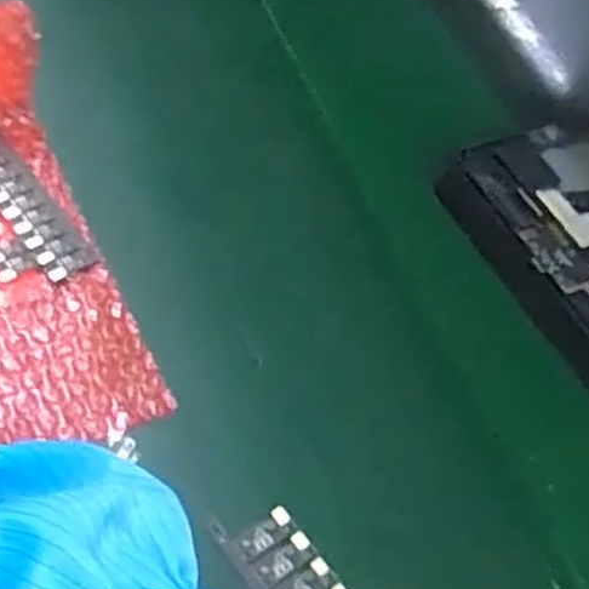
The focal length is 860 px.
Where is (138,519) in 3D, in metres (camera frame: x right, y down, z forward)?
(-0.046, 0.066, 0.246)

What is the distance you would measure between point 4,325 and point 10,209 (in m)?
0.06

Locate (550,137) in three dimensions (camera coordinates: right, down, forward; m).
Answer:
(0.128, -0.079, 0.469)

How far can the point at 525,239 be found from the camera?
41.9 centimetres

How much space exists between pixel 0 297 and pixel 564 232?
262mm

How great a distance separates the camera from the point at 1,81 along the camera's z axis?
1.321 ft

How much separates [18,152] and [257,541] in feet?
0.71

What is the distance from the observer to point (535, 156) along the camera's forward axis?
1.529 ft

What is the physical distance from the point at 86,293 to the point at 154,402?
61 mm

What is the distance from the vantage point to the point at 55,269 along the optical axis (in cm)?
37.5

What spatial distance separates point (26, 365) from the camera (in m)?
0.35

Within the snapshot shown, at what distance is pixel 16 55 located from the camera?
39.5cm

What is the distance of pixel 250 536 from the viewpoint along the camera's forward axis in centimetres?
32.5

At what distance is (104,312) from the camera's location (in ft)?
1.21

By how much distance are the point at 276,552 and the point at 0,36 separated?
25.7 centimetres

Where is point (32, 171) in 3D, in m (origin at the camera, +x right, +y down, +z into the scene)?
(-0.124, -0.058, 0.400)

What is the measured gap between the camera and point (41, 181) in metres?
0.40
